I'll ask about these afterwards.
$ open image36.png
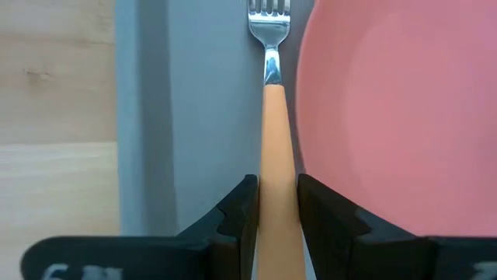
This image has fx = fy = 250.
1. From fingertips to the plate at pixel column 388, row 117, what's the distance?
~10.9 cm
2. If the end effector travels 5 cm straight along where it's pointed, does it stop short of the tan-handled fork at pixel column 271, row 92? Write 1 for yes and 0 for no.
0
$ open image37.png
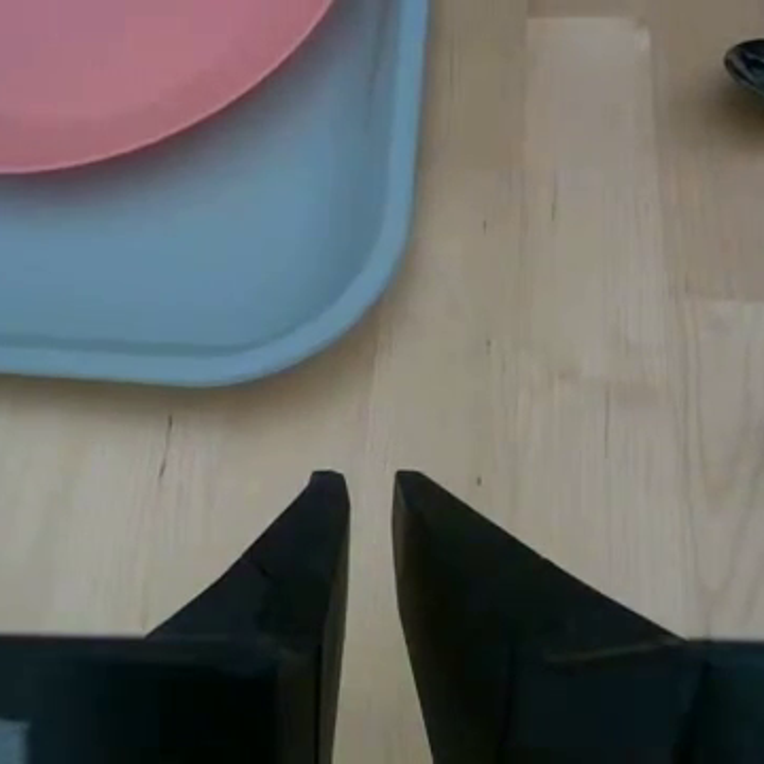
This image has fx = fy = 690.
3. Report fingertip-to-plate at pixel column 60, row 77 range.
~28.3 cm
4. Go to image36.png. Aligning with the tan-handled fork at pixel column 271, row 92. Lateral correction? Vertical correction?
left by 0.0 cm / up by 3.6 cm
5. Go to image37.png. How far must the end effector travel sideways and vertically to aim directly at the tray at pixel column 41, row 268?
left by 11.4 cm / up by 0.7 cm
